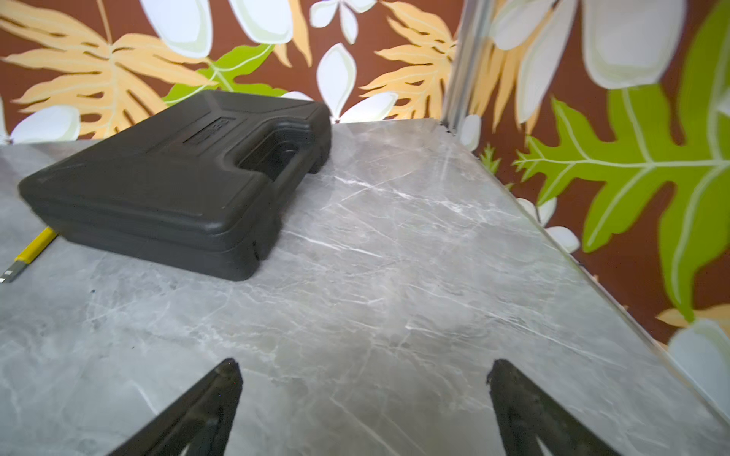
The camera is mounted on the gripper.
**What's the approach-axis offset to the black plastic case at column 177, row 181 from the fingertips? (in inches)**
5.2

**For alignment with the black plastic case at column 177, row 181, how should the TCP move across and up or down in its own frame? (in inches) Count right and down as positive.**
[-5.8, -1.1]

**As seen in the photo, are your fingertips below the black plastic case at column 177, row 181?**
yes

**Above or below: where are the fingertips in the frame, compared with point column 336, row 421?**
above

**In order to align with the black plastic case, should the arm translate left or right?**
left

